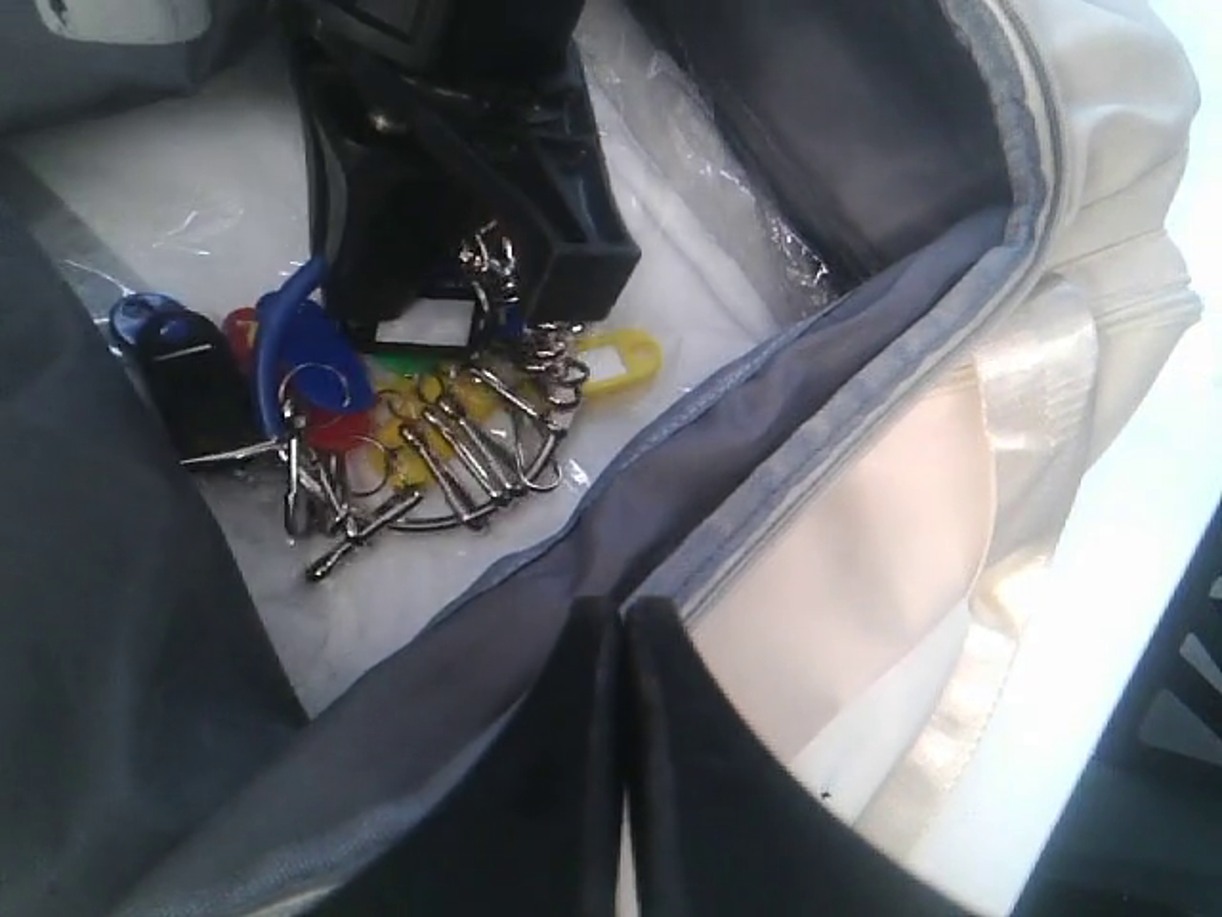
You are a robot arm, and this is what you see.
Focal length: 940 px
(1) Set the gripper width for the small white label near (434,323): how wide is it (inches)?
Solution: Approximately 0.5 inches.
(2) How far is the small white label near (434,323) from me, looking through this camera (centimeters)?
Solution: It's 26.8 centimeters away.
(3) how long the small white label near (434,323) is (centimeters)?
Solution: I'd say 2.2 centimeters.
